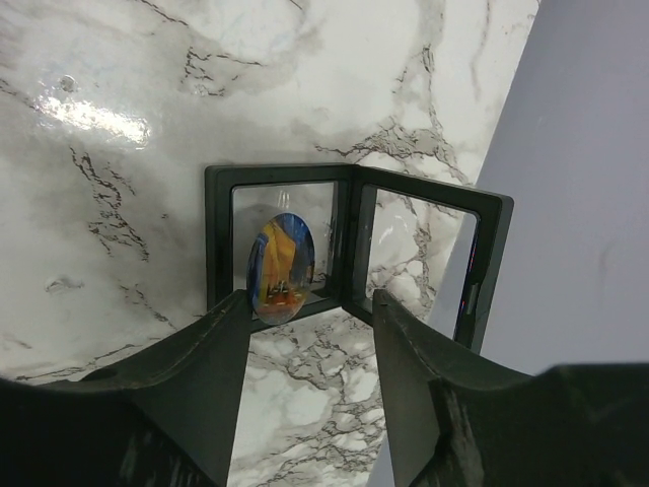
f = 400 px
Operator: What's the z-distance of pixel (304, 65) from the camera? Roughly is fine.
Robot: 16 cm
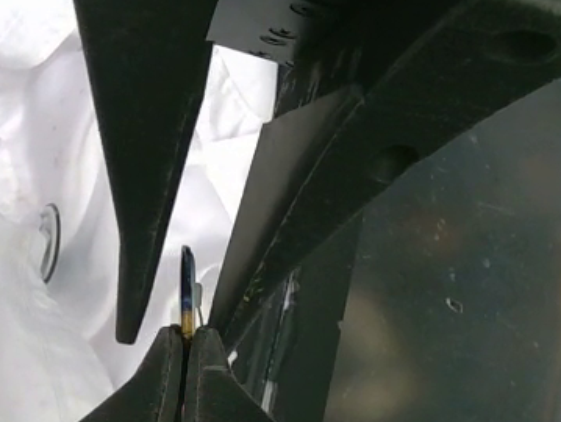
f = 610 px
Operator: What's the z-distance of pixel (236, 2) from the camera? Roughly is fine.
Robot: 12 cm
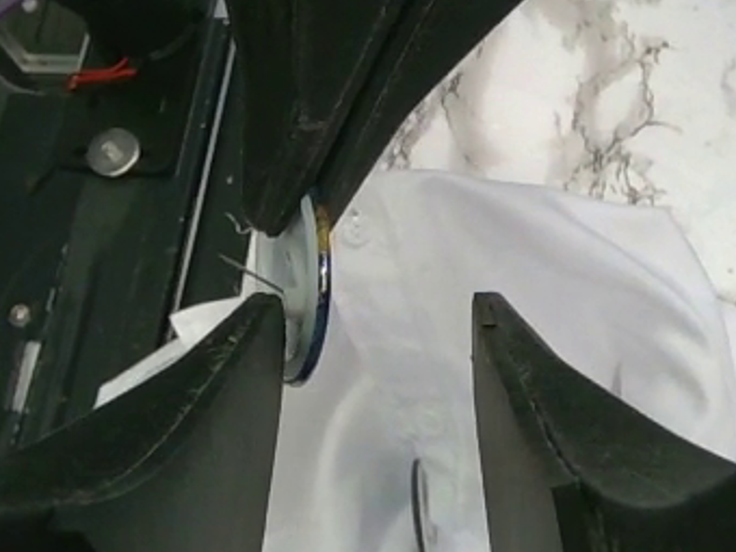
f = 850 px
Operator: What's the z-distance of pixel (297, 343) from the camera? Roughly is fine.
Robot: 15 cm
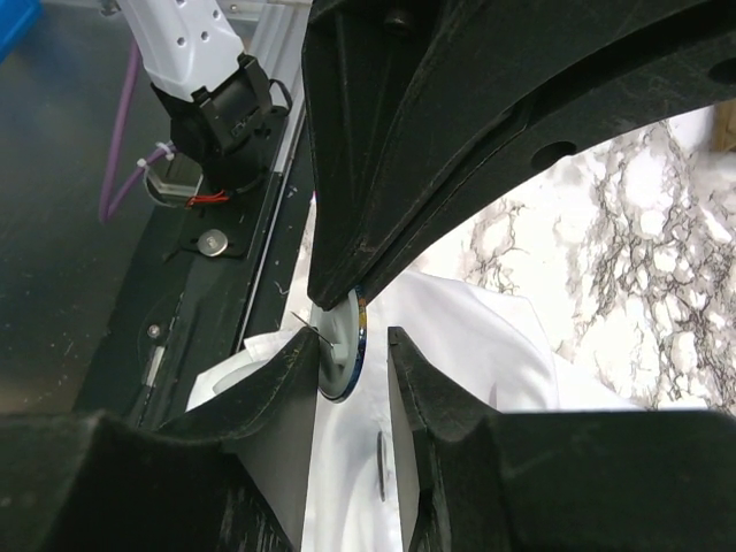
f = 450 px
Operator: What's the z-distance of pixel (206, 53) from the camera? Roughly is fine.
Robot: 33 cm
